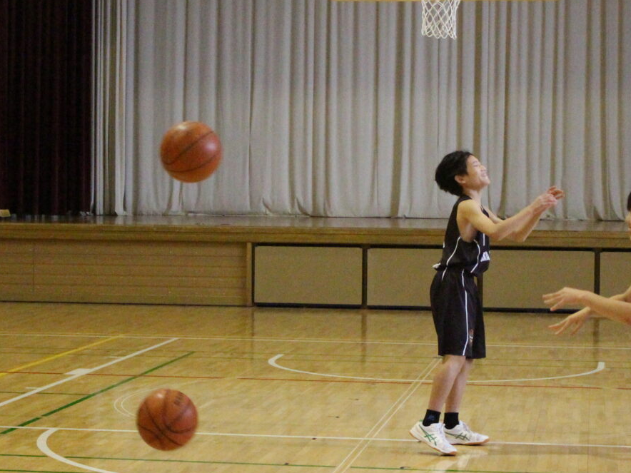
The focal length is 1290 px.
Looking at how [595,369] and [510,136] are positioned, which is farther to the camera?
[510,136]

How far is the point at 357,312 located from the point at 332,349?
2.86 meters

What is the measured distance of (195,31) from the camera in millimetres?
17876

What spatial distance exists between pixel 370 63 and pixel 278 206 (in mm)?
2329

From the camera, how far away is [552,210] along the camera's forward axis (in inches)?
700

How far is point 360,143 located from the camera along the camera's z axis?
17698mm

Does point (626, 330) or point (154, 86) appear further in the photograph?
point (154, 86)

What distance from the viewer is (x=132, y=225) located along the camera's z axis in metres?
13.6

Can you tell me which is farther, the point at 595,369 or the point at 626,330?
the point at 626,330

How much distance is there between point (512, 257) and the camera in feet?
42.4

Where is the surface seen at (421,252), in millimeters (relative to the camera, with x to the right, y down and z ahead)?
(1085, 161, 13222)

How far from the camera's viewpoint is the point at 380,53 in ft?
57.9

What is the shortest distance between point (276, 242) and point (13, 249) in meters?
2.79

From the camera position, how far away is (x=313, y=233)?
1333cm

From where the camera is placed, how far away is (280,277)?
13342mm

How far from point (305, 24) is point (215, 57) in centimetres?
133

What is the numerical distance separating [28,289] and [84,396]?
594 cm

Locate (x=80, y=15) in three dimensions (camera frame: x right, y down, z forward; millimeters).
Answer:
(-3059, -2878, 16850)

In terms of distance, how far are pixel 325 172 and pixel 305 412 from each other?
10.5 metres

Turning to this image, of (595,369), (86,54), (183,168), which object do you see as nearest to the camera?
(183,168)

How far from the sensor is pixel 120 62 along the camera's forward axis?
17.7 meters

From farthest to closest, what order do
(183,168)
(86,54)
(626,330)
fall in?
(86,54)
(626,330)
(183,168)

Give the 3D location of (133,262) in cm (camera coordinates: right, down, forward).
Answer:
(-191, 28, 1357)
